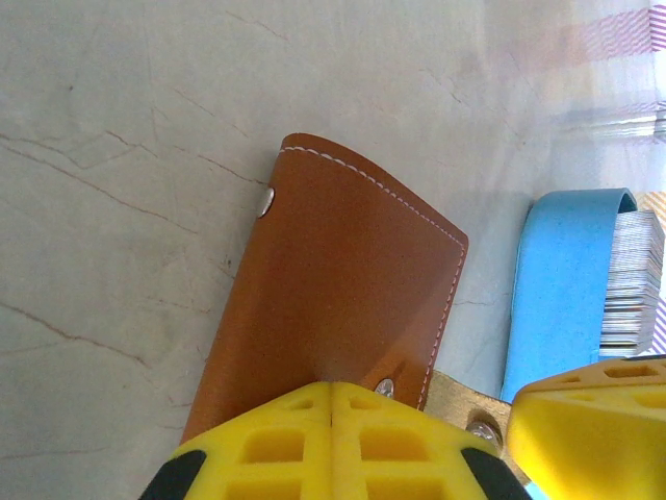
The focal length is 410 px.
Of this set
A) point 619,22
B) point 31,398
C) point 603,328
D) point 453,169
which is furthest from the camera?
point 619,22

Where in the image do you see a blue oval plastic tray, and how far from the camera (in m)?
(567, 292), 0.198 m

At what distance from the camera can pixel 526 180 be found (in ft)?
0.74

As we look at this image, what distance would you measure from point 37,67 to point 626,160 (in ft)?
1.93

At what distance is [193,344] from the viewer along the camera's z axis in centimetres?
8.6

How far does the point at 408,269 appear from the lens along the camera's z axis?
108mm

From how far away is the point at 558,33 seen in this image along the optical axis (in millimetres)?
248

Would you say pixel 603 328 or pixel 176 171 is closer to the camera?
pixel 176 171

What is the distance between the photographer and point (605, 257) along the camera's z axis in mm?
187

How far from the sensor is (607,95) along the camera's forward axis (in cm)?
36.7

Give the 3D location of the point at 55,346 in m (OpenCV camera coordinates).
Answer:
(-0.045, 0.016, 0.067)

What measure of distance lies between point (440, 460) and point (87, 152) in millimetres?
75

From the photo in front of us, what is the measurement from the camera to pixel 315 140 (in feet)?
0.28

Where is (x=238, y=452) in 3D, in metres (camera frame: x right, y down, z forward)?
(-0.014, 0.032, 0.065)

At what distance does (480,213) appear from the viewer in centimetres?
18.4

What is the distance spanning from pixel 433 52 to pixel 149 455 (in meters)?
0.15

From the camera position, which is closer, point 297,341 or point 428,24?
point 297,341

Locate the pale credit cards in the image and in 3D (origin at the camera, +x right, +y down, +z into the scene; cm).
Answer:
(635, 276), at (14.1, 1.1, 18.5)

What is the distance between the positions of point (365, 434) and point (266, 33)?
0.283ft
